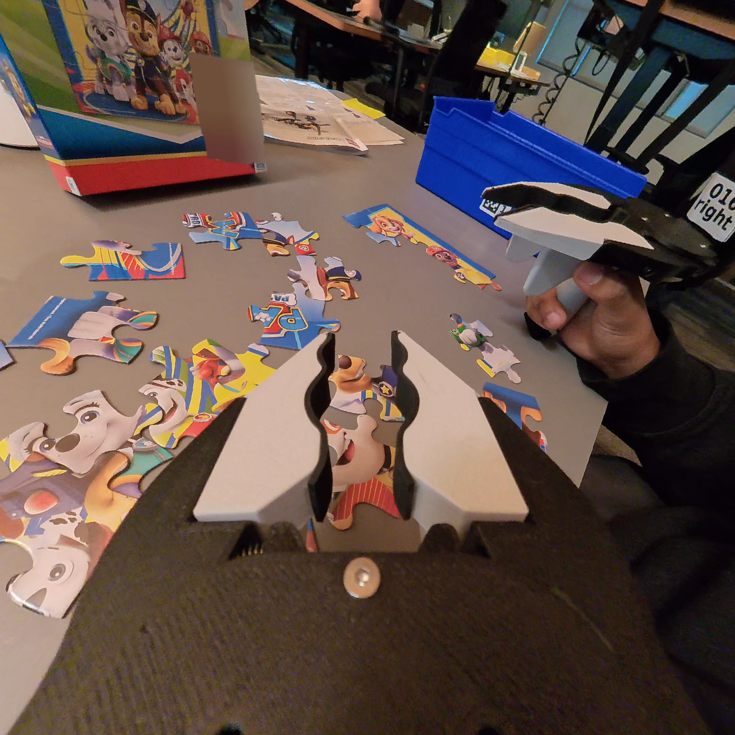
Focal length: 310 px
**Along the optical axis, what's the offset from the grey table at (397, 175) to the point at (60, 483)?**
-34.8 centimetres

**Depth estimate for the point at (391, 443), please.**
19.4 centimetres

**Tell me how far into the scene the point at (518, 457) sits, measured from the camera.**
7.6 centimetres

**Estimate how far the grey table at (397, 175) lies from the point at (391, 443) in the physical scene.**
45.6 centimetres

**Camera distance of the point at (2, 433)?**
14.3 centimetres

